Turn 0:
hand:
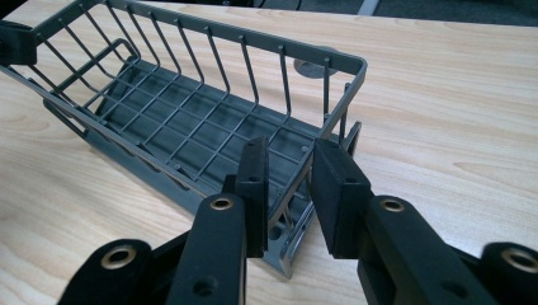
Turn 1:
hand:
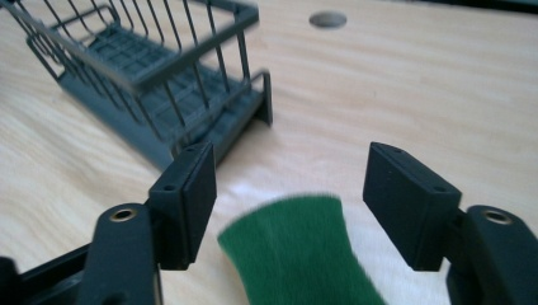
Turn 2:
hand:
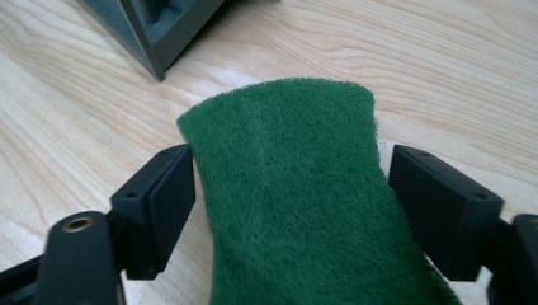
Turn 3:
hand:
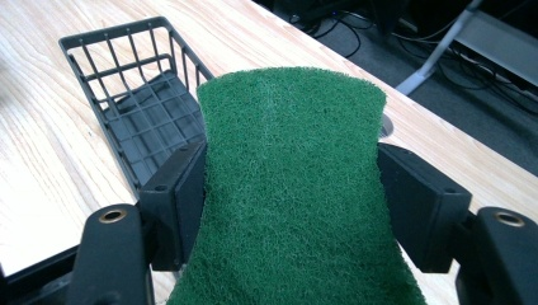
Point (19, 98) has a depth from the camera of 313 millimeters.
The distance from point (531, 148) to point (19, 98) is 1832 millimeters.
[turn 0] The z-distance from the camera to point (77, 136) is 282 millimeters.
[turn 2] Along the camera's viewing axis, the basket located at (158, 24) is 132 millimeters out.
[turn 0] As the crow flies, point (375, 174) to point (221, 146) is 121 millimeters.
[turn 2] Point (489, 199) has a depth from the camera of 61 millimeters.
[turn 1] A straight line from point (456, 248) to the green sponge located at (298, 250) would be 86 millimeters long.
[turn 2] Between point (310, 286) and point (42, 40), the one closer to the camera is point (310, 286).
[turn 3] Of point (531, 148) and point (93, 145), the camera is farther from point (531, 148).
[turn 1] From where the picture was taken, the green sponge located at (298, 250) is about 143 millimeters away.
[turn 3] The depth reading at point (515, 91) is 1550 millimeters.
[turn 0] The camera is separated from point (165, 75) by 282 millimeters.
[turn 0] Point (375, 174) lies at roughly 207 millimeters from the camera.
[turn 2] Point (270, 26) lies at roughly 162 millimeters from the camera.
